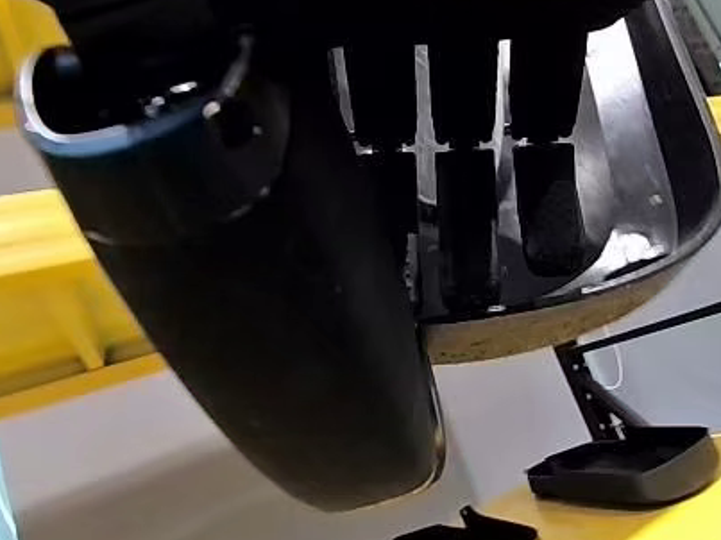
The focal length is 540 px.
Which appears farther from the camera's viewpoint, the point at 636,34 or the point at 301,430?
the point at 636,34

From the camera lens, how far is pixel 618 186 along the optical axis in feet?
0.470

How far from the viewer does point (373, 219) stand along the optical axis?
0.072 meters

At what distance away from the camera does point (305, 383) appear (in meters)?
0.074

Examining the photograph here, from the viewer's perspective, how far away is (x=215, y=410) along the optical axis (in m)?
0.079

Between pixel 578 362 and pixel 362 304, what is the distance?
2.722ft

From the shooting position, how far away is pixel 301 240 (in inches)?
2.48

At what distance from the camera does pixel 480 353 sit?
0.380 ft

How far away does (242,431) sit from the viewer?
0.267 ft

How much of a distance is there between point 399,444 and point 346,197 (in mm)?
45

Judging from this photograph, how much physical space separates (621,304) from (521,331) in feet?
0.071

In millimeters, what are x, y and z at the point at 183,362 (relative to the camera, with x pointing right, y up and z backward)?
(-22, -12, -72)

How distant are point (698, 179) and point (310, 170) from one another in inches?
4.53

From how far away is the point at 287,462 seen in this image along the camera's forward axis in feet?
0.284

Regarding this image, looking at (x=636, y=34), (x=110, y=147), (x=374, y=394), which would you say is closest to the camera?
(x=110, y=147)

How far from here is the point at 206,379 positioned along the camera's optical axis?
7.3 centimetres

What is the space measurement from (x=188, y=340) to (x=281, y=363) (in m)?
0.012

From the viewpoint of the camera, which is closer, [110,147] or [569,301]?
[110,147]

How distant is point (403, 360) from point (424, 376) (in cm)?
1.1

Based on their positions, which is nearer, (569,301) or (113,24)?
(113,24)

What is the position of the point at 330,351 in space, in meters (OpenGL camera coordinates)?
(-0.004, -0.011, -0.072)

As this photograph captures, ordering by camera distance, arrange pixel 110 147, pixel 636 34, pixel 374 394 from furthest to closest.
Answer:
pixel 636 34 → pixel 374 394 → pixel 110 147

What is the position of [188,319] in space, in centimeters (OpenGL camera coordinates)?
(-2.0, -0.6, -6.5)
